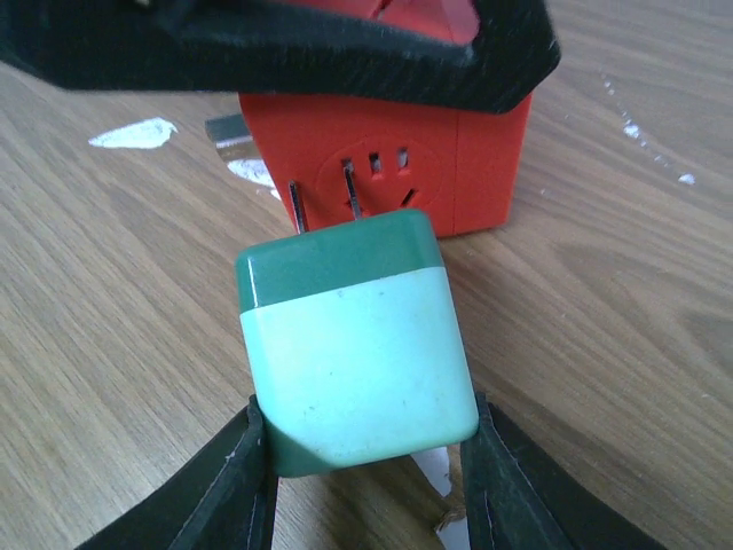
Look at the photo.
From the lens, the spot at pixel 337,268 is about 8.5cm away.
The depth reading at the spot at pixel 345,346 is 8.2cm.
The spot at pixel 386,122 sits 9.2cm from the camera.
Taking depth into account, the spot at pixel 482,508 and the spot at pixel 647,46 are 17.0cm apart.
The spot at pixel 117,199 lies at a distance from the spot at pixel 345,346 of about 12.6cm.
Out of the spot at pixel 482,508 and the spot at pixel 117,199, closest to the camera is the spot at pixel 482,508.
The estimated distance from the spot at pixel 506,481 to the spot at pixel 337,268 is 4.6cm.
